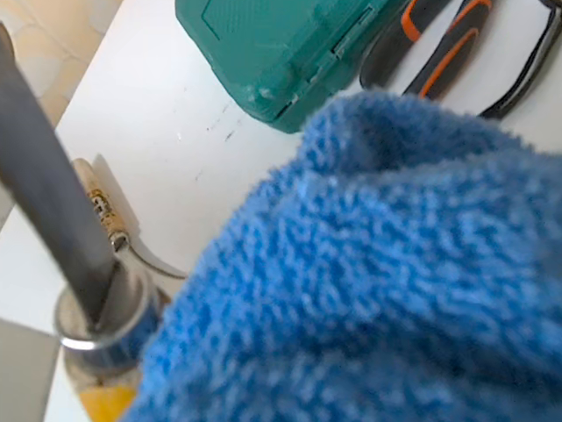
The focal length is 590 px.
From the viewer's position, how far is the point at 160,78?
1.872ft

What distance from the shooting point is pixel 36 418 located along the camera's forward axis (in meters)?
0.109

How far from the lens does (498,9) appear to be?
0.358m

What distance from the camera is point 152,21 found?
2.049ft

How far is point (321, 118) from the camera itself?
0.262 ft
